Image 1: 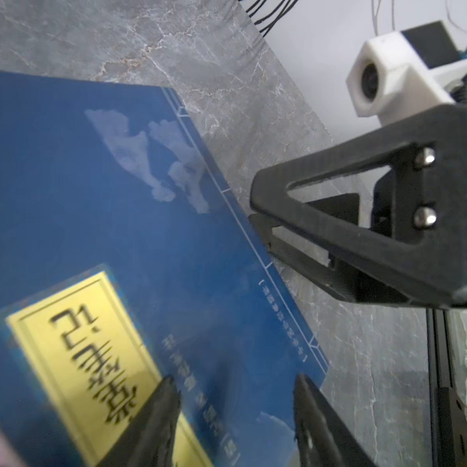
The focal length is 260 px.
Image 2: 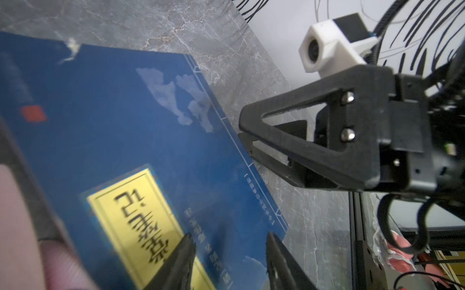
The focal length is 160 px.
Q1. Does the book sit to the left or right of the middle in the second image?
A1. left

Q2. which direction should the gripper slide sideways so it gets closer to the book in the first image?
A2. left

